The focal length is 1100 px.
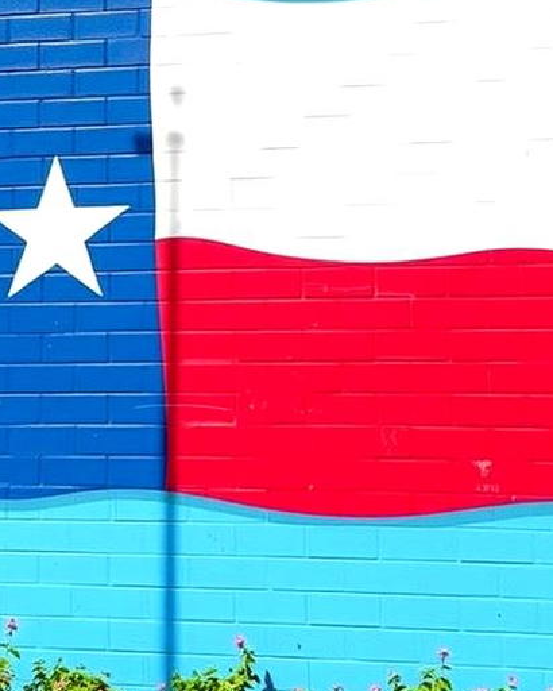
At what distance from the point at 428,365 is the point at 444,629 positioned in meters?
1.26

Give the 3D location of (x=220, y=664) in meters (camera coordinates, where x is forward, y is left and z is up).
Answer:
(5.58, 0.28, -1.57)

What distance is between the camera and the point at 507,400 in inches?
216

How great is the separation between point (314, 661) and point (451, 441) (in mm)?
1265

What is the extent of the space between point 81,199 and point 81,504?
1.58m

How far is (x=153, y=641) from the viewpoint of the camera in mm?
5609

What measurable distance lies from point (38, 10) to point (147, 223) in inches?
52.0

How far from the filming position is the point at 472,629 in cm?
547

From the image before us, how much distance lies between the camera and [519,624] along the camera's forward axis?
5.45 metres

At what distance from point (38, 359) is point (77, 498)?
0.74 meters

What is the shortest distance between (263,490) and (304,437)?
33cm

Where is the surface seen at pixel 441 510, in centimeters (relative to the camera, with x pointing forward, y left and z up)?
(550, -80, -80)

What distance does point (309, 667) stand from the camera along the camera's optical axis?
5555 mm

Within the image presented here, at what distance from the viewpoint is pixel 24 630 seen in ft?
18.7

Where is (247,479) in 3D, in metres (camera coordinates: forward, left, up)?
(5.59, 0.15, -0.67)

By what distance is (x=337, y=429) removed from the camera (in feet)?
18.3

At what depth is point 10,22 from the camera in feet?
18.8

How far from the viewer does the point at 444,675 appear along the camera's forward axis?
5.47 meters
